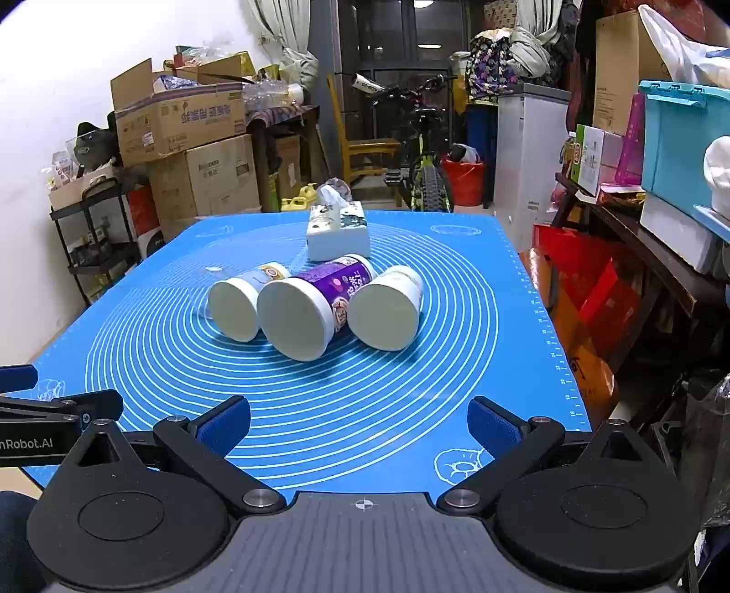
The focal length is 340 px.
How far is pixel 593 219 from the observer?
102.9cm

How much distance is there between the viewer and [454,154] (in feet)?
6.57

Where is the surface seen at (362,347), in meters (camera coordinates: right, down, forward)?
(-0.001, 0.026, 0.342)

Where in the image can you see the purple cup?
(297, 319)

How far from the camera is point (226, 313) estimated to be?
0.34 metres

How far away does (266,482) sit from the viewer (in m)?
0.22

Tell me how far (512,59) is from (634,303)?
1580mm

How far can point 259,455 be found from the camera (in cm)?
24.1

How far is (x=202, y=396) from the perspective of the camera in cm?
29.2

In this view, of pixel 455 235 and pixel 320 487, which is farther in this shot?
pixel 455 235

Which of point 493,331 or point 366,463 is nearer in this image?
point 366,463

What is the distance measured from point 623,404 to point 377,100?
57.80 inches

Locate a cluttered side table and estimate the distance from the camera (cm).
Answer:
[639,237], 56.0 cm

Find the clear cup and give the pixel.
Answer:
(212, 278)

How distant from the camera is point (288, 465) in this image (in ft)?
0.77

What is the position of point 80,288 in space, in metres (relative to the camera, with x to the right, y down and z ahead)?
(-1.247, -0.147, 1.123)

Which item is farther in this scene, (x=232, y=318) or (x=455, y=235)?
(x=455, y=235)

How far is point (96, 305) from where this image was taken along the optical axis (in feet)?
1.48

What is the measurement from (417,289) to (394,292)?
4.5 centimetres

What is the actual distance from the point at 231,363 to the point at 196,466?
0.925 ft
